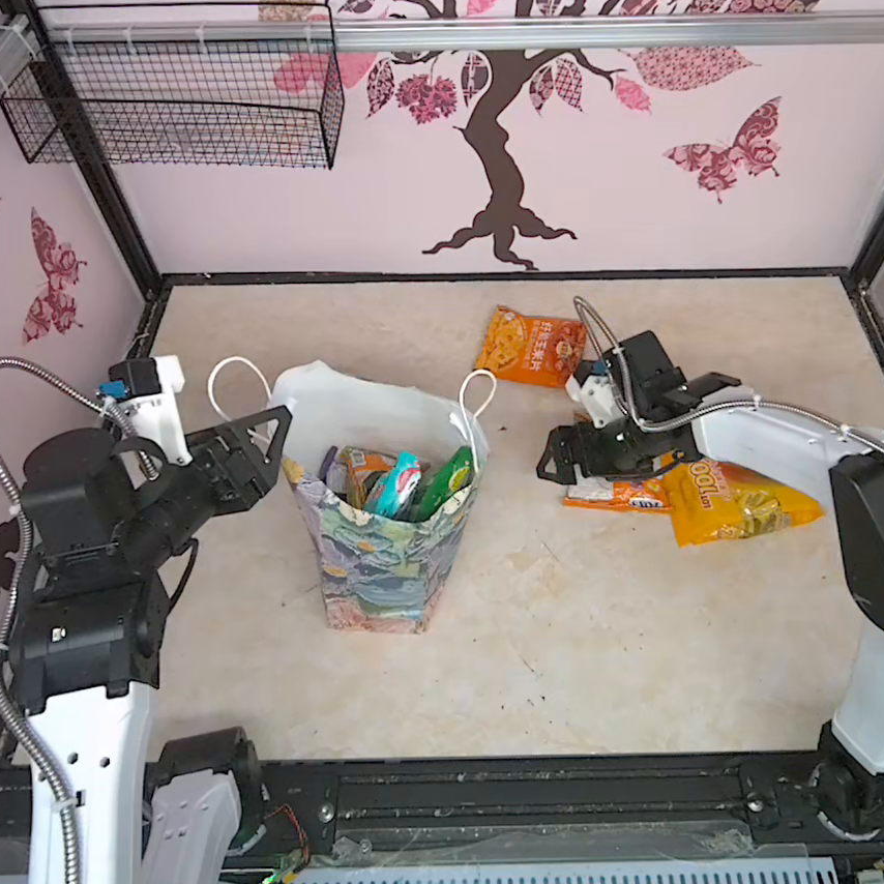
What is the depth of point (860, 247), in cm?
124.7
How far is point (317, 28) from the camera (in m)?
0.923
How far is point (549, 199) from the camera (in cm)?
119.1
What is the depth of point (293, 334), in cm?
117.1
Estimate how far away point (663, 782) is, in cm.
78.6
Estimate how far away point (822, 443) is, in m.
0.572
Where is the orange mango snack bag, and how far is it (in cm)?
(364, 467), 89.9 cm
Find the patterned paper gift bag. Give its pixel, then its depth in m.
(384, 487), 0.733 m
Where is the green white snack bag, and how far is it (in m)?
(457, 472), 0.773 m
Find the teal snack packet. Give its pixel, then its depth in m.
(401, 493), 0.743 m
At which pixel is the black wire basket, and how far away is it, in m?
(139, 108), 1.226 m
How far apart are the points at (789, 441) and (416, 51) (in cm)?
68.7
